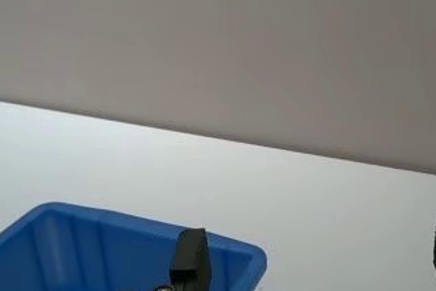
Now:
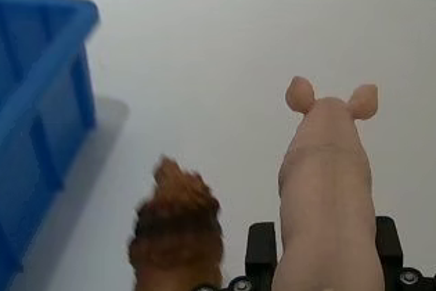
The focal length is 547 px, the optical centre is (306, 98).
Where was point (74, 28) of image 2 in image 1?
[247, 276]
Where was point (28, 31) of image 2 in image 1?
[211, 268]
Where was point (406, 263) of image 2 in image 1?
out of view
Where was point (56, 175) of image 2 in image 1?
out of view
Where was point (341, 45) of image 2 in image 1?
out of view
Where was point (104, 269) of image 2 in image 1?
out of view
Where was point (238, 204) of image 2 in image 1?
out of view
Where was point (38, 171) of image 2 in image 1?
out of view
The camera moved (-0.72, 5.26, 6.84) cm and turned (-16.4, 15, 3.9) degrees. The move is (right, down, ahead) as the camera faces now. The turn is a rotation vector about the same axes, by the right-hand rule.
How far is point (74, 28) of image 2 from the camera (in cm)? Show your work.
Same point in image 1: (247, 276)
Lens distortion: small
With the camera's turn undone = (247, 276) rotated by (16.4, -15, -3.9) degrees = (108, 127)
Parallax in y = 127 - 28 = 99 px
Pixels from centre = 127 - 98 = 29 px
Depth = (focal length * move down - pixels from centre * move ahead) / parallax = (547 * 5.26 - 29 * 6.84) / 99 = (2877.22 - 198.36) / 99 = 2678.86 / 99 = 27.1 cm
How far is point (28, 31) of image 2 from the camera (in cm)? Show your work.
Same point in image 1: (211, 268)
Lens distortion: small
With the camera's turn undone = (211, 268) rotated by (16.4, -15, -3.9) degrees = (68, 124)
Parallax in y = 124 - 31 = 93 px
Pixels from centre = 124 - 98 = 26 px
Depth = (focal length * move down - pixels from centre * move ahead) / parallax = (547 * 5.26 - 26 * 6.84) / 93 = (2877.22 - 177.84) / 93 = 2699.38 / 93 = 29.0 cm
